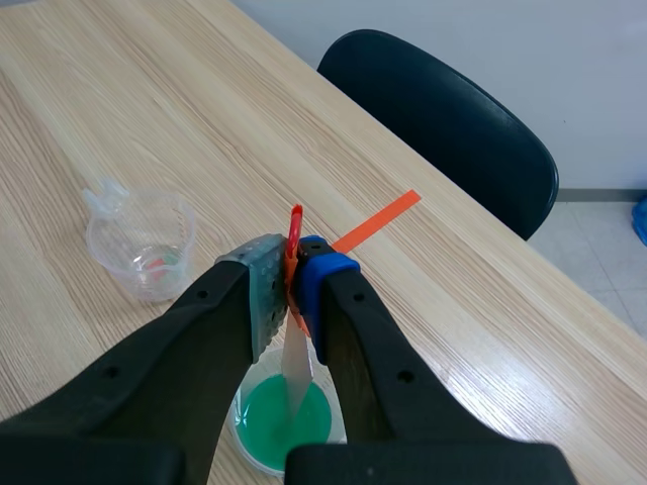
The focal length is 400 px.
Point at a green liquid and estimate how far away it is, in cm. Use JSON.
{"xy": [268, 431], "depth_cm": 35.0}
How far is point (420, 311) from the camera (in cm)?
45.2
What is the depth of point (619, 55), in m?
1.042
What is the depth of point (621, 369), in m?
0.453
